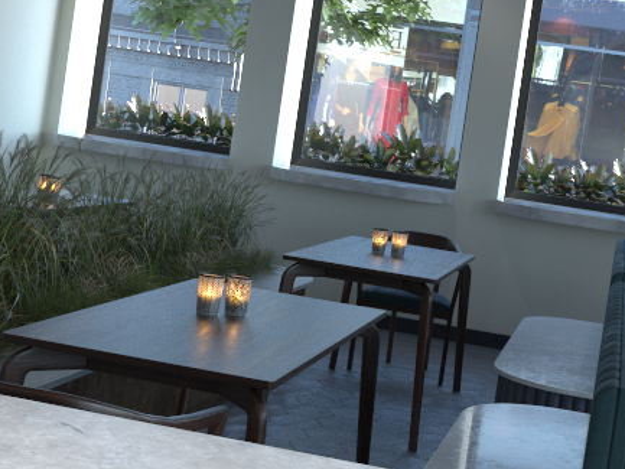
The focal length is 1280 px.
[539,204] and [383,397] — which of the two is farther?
[539,204]

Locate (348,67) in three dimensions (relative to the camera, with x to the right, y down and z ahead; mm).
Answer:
(264, -1222, 9299)

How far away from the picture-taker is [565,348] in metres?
6.13

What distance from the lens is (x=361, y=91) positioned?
366 inches

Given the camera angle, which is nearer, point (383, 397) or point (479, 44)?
point (383, 397)

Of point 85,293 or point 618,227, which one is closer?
point 85,293

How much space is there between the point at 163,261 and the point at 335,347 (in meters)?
3.11

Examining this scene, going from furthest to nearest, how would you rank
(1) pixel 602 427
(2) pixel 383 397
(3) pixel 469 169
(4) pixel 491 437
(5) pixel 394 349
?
(3) pixel 469 169 → (5) pixel 394 349 → (2) pixel 383 397 → (4) pixel 491 437 → (1) pixel 602 427

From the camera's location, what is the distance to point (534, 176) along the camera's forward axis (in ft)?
29.6

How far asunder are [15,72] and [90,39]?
0.95 m

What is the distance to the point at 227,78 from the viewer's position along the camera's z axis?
9.53 m

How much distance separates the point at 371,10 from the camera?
923cm

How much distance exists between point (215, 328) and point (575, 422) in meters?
1.51

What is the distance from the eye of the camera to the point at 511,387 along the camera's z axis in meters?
5.29

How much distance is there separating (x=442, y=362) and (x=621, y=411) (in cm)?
465

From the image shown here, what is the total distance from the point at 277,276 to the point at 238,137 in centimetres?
208

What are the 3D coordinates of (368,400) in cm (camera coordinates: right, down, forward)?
(20, 57, 446)

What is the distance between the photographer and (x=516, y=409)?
4.60 metres

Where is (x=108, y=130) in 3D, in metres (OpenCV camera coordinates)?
(-1.53, -0.79, 9.75)

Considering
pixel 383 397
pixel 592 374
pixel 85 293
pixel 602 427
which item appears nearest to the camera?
pixel 602 427

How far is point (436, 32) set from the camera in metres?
9.12

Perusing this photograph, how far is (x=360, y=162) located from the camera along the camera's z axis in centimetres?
931

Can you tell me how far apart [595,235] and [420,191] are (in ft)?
3.96
